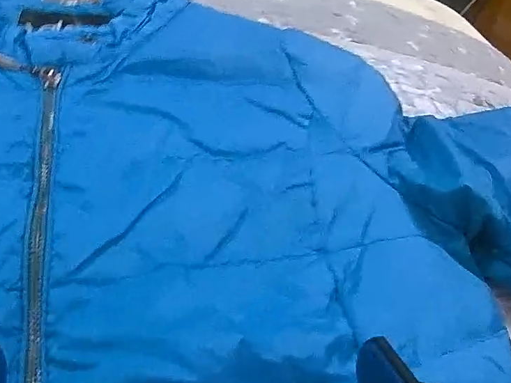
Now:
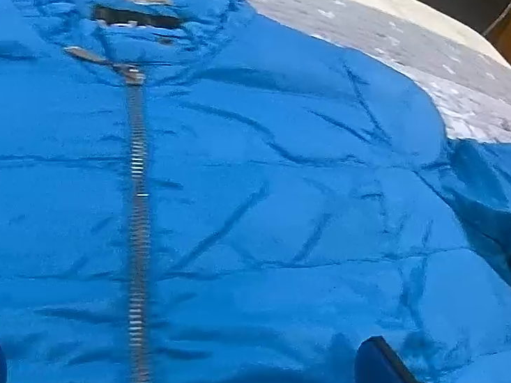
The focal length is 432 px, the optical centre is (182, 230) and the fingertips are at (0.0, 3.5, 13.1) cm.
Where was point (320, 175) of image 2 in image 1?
[243, 167]
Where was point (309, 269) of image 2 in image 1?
[221, 269]
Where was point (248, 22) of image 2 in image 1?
[179, 12]
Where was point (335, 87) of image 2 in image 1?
[271, 71]
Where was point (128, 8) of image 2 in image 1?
[55, 10]
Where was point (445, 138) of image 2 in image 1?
[399, 116]
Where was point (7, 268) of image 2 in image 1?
out of view
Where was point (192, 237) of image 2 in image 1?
[90, 242]
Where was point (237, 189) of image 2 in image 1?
[144, 188]
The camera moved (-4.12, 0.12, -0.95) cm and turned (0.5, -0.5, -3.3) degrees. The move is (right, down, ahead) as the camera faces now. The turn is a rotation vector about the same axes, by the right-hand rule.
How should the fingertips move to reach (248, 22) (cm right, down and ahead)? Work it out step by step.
Match in image 1: (179, 12)
Lens distortion: too large to triangulate
Estimated depth ≈ 30.7 cm
Right of the camera ≈ 5.2 cm
Down from the camera ≈ -16.3 cm
Offset = (right, down, depth) - fingertips = (5.2, -16.3, 30.7) - (0.0, 3.5, 13.1) = (5.2, -19.8, 17.6) cm
Between the fingers? no
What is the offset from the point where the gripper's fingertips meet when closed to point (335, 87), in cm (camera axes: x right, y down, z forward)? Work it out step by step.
Match in image 1: (271, 71)
Lens distortion: too large to triangulate
Estimated depth ≈ 28.0 cm
Right of the camera ≈ 10.9 cm
Down from the camera ≈ -10.2 cm
Offset = (right, down, depth) - fingertips = (10.9, -10.2, 28.0) - (0.0, 3.5, 13.1) = (10.9, -13.7, 14.9) cm
Between the fingers? no
